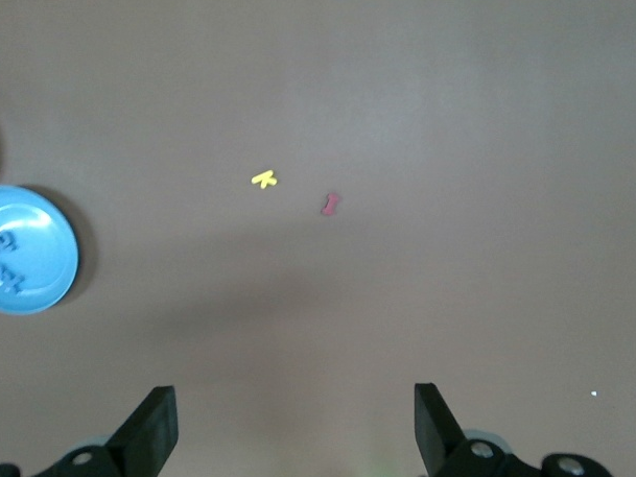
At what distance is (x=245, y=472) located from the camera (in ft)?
2.31

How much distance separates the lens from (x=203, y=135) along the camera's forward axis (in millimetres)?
603

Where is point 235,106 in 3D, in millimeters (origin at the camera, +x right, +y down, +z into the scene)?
(-121, -193, 595)

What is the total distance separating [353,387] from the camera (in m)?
0.67

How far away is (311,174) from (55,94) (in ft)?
1.29

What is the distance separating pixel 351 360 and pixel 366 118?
0.38 m

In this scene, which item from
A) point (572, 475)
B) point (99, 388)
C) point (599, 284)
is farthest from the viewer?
point (99, 388)

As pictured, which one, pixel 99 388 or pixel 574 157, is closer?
pixel 574 157

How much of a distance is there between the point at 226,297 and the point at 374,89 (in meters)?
0.39

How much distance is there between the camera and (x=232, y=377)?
2.201 ft

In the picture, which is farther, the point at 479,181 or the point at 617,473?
the point at 617,473

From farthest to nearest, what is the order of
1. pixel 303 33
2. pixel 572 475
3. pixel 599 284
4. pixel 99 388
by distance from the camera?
1. pixel 99 388
2. pixel 599 284
3. pixel 303 33
4. pixel 572 475

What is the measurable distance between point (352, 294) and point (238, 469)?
376 mm

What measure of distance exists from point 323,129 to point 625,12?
454mm

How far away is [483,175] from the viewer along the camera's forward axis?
23.85 inches

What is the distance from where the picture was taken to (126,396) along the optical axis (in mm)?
681

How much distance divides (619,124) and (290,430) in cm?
70.8

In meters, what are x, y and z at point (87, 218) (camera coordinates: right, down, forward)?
(-0.358, -0.031, 0.628)

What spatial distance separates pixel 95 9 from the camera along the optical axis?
57.5cm

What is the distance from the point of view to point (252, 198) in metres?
0.62

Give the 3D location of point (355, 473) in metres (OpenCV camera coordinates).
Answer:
(0.066, 0.413, 0.699)

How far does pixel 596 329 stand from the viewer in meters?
0.65
